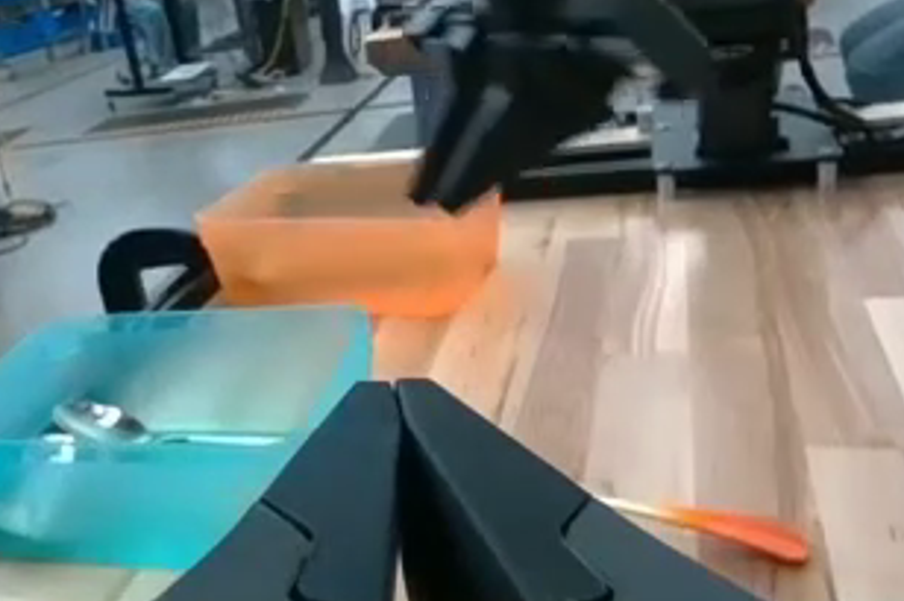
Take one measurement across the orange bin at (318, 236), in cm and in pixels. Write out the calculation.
Actual size ≈ 19.0 cm
Opposite edges: (203, 238), (497, 238)
Apparent size = 497 − 203 = 294 px
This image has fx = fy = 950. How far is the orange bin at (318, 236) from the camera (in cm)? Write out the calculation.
Depth = focal length × actual size ÷ apparent size = 950 × 19.0 ÷ 294 = 61.4 cm
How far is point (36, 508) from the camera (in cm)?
40.2
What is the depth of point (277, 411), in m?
0.485
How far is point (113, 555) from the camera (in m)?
0.403
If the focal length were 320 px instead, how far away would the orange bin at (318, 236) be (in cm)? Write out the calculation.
Depth = focal length × actual size ÷ apparent size = 320 × 19.0 ÷ 294 = 20.7 cm
